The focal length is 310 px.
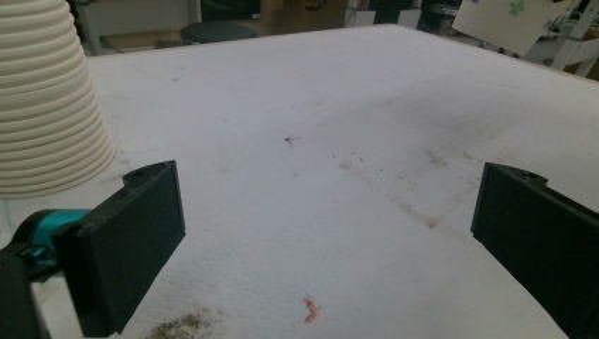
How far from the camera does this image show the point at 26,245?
0.064m

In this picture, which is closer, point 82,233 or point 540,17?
point 82,233

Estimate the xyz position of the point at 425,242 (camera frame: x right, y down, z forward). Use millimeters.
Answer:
(70, 40, 170)

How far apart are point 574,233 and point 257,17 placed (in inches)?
110.84

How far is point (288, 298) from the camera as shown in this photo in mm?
135

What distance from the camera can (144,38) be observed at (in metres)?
2.023

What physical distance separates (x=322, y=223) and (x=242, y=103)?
16.0 cm

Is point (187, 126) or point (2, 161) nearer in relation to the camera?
point (2, 161)

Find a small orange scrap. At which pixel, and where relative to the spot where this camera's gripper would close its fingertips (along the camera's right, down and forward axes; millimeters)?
(312, 311), offset (-4, 54, 18)

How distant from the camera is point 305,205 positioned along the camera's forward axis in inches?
7.23

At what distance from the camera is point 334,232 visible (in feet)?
0.554

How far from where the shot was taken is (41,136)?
15.7 cm

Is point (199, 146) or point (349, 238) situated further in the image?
point (199, 146)

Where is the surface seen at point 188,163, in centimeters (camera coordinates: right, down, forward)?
(-7.5, -0.4, 20.6)

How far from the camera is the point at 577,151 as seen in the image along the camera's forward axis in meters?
0.278

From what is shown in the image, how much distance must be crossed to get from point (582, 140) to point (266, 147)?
0.311 meters

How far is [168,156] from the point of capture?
0.210 meters

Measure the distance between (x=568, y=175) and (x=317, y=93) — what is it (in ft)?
0.747
